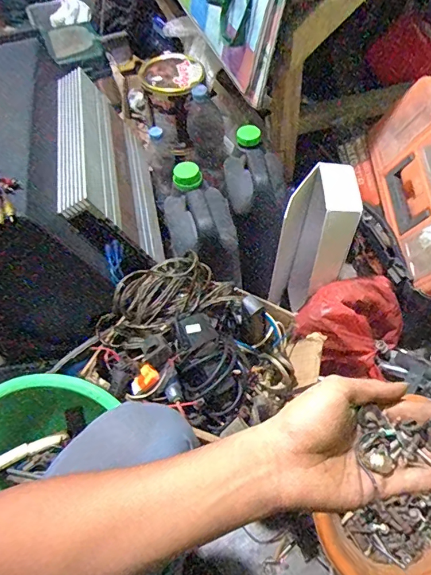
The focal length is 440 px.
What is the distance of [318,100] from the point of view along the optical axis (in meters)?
0.90

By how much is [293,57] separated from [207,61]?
32.8cm

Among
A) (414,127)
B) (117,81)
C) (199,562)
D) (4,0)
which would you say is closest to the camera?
(199,562)

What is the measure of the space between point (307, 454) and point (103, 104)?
0.89 meters

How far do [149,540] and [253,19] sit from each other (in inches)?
30.18

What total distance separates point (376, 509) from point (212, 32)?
920mm

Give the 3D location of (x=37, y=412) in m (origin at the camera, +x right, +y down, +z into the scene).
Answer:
(-0.247, 0.175, 0.636)

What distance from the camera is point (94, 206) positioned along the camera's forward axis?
0.72 meters

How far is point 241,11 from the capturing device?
766 mm

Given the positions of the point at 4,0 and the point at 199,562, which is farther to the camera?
the point at 4,0

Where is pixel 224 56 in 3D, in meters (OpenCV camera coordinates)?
(0.019, -0.448, 0.866)

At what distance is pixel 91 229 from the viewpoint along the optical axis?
0.76 m

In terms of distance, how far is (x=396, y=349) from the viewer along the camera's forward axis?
84.5 centimetres

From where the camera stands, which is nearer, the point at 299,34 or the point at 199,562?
the point at 199,562

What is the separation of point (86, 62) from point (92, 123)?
57.7cm

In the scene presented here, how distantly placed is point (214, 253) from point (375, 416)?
466 millimetres

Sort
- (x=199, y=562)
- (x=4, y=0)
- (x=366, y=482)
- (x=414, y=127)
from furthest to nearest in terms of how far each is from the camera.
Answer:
(x=4, y=0) > (x=414, y=127) > (x=199, y=562) > (x=366, y=482)

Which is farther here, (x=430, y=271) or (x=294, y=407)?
(x=430, y=271)

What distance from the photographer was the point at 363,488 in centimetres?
30.5

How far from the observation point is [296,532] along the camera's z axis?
708 mm

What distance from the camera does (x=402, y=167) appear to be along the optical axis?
85.2cm

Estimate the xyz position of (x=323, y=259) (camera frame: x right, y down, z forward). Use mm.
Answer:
(191, -50, 762)
